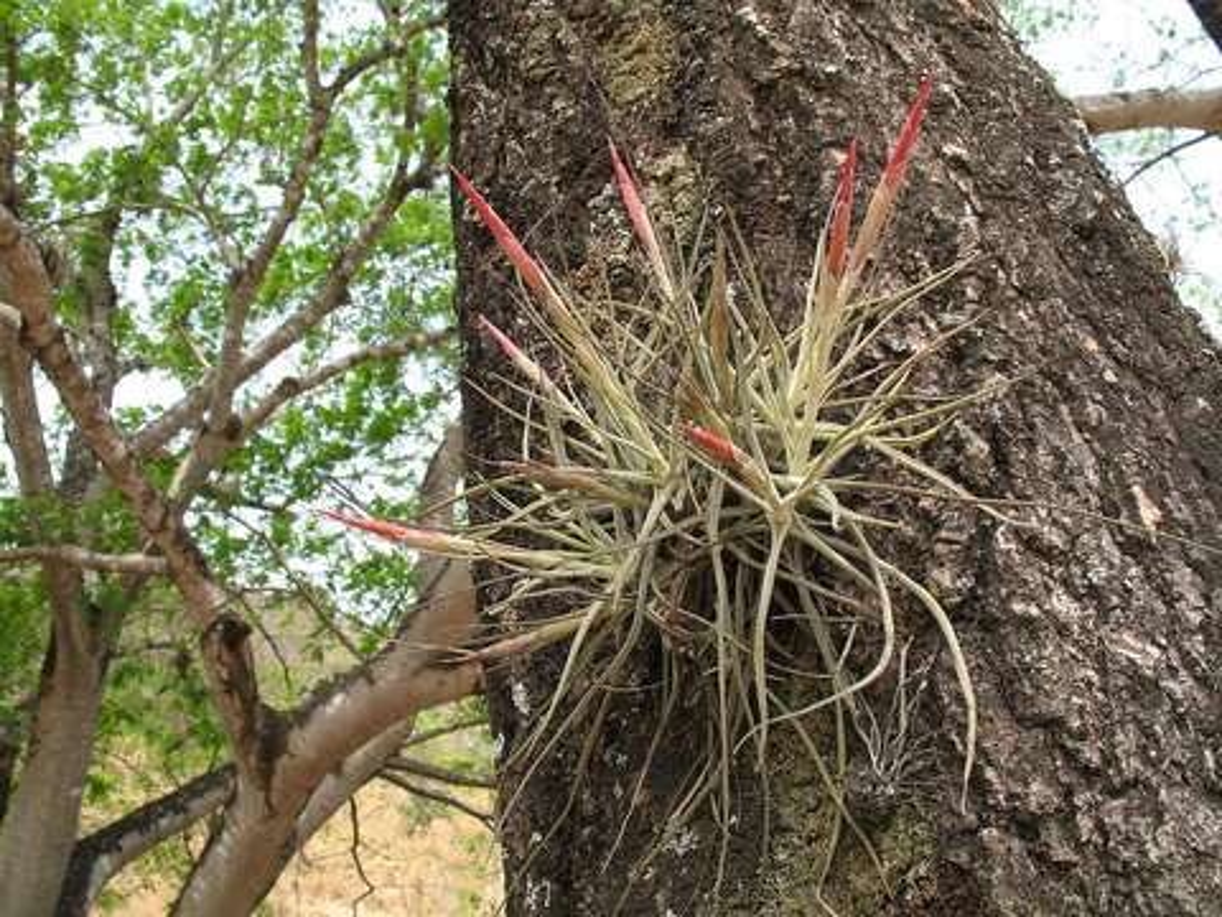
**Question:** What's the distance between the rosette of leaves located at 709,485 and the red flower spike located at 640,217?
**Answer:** A string stretched from the rosette of leaves located at 709,485 to the red flower spike located at 640,217 would measure 0.18 meters.

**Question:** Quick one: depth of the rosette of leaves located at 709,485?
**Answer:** From where the picture was taken, the rosette of leaves located at 709,485 is about 1.22 meters away.

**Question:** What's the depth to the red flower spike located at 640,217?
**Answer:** The distance from the camera to the red flower spike located at 640,217 is 1.31 meters.

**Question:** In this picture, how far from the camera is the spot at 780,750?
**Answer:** The spot at 780,750 appears at a camera distance of 1.20 meters.

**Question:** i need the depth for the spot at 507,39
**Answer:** The range from the camera to the spot at 507,39 is 1.52 meters.

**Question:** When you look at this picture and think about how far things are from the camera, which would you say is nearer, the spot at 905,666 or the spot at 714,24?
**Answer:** In the comparison between the spot at 905,666 and the spot at 714,24, the closer to the camera is the spot at 905,666.

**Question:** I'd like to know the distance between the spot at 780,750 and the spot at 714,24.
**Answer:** The spot at 780,750 and the spot at 714,24 are 0.50 meters apart.

